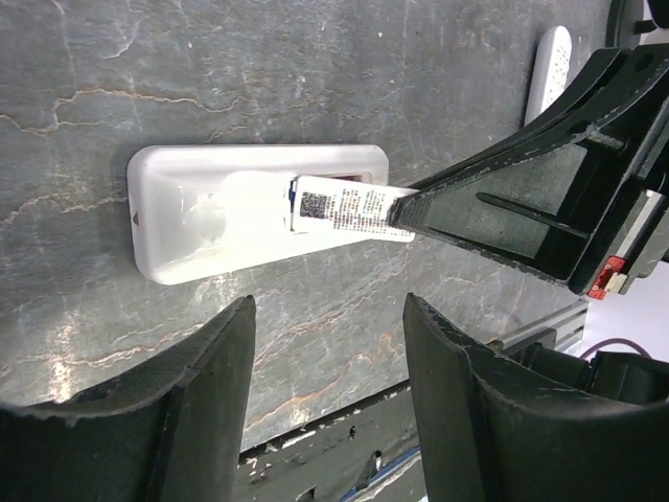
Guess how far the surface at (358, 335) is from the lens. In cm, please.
27.8
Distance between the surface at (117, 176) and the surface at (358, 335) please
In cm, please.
17.1
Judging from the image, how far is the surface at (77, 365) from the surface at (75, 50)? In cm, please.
10.4
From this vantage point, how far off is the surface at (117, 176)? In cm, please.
15.5
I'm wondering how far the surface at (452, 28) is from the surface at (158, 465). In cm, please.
30.7
